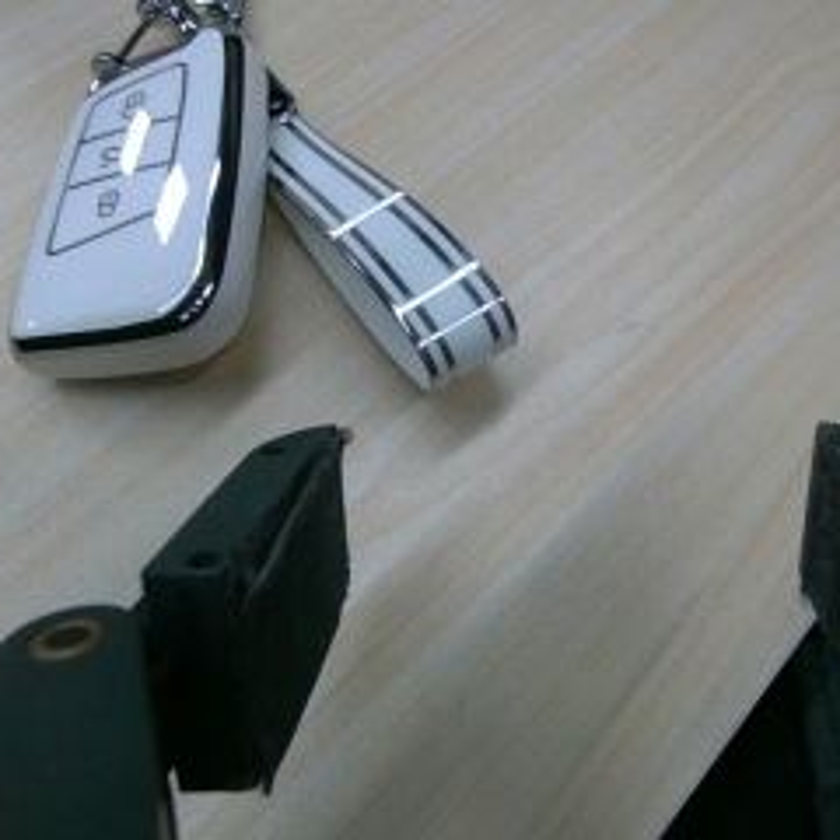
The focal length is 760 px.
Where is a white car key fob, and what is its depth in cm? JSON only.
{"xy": [138, 271], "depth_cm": 12.0}
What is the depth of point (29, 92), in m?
0.161
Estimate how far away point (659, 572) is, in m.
0.128
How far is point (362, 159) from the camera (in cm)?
15.9
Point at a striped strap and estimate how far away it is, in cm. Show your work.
Location: (428, 302)
Endpoints: (335, 280), (420, 207)
Size in the image = √((420 - 335)² + (280 - 207)²) = 112 px
True size ≈ 2.0 cm
Depth = focal length · true size / size in the image = 760 · 2.0 / 112 = 13.6 cm
